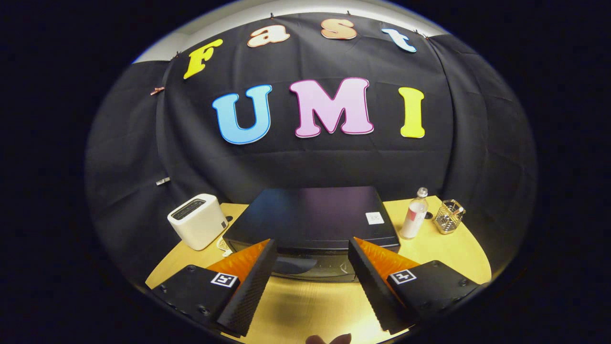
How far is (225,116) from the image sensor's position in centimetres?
68.0

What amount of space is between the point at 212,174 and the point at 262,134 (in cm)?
40.0

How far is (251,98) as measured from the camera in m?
0.639

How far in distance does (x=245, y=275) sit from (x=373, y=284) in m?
0.081

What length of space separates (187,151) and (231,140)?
31.7cm

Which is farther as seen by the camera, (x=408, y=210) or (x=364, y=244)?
(x=408, y=210)

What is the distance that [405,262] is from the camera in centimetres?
7.9

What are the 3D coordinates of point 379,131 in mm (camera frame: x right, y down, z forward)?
(334, -259, 668)

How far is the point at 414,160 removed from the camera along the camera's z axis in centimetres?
70.9

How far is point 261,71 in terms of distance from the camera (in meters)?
0.573

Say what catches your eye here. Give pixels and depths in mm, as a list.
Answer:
- black toaster oven (313, 221): 297 mm

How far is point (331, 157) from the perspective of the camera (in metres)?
0.745

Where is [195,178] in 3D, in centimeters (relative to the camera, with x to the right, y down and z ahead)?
(-71.1, 0.1, 78.8)

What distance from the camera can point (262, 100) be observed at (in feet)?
2.112

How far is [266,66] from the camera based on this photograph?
559 mm

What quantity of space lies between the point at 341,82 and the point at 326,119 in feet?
0.737

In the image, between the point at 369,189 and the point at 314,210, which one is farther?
the point at 369,189

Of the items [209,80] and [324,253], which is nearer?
[324,253]
